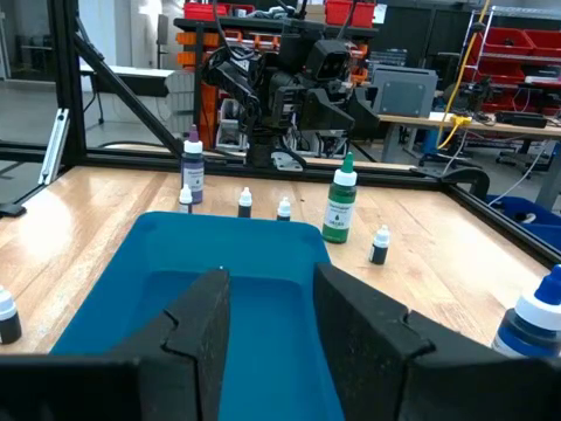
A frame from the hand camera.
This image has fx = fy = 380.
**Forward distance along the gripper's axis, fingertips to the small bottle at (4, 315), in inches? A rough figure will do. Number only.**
6

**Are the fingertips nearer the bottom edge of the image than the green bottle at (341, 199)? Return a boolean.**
true

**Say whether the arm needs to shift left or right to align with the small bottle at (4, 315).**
left

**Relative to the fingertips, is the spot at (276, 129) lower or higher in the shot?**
higher

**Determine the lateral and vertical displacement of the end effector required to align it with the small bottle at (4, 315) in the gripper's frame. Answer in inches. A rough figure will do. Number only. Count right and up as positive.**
[-8, -5]

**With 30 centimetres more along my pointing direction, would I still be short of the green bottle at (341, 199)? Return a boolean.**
true

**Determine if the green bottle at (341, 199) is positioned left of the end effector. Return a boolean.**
false

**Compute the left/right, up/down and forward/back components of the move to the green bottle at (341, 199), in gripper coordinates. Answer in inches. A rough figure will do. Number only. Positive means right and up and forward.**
[5, -4, 15]

